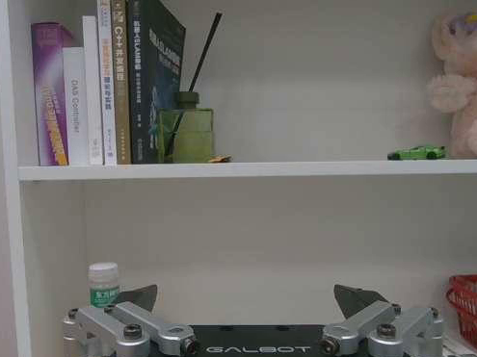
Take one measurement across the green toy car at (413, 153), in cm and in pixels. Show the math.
Real span ≈ 7.5 cm
Edge pixels: (389, 153), (445, 153)
Span in the image = 445 - 389 = 56 px
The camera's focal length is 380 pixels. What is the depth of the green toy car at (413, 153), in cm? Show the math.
Depth = focal length * real span / span in the image = 380 * 7.5 / 56 = 50.9 cm
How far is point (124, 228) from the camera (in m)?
0.74
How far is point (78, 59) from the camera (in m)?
0.53
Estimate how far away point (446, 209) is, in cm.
75.6
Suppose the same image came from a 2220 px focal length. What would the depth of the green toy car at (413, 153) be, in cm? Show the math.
Depth = focal length * real span / span in the image = 2220 * 7.5 / 56 = 297.3 cm
